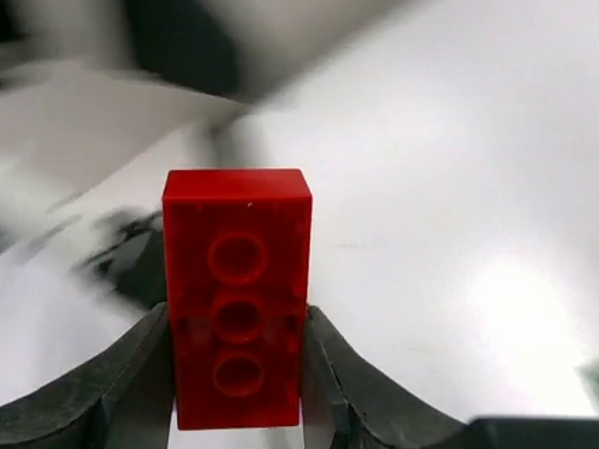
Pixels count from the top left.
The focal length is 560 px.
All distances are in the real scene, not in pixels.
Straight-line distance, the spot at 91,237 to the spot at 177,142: 31.1 cm.
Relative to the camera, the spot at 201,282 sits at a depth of 12.0 cm.
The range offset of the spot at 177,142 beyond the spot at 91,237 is 28.5 cm.
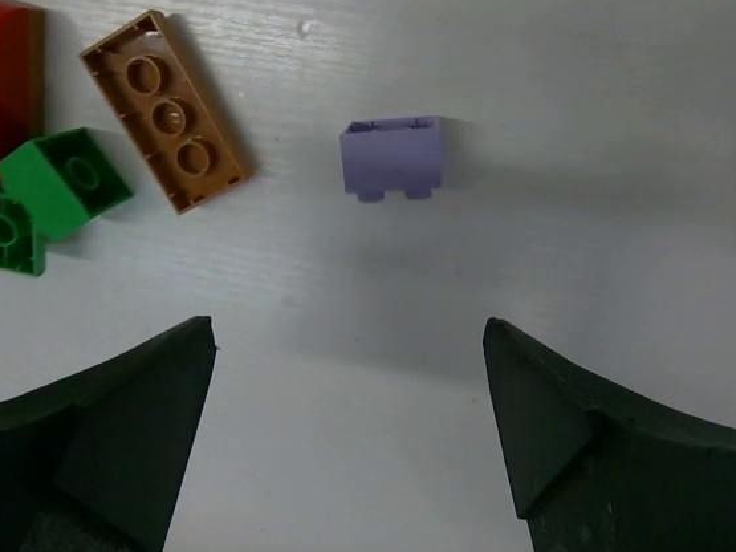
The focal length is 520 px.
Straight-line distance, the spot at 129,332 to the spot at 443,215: 14.7 cm.
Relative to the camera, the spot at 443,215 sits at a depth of 20.1 cm.
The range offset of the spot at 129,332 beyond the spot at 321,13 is 5.6 cm.
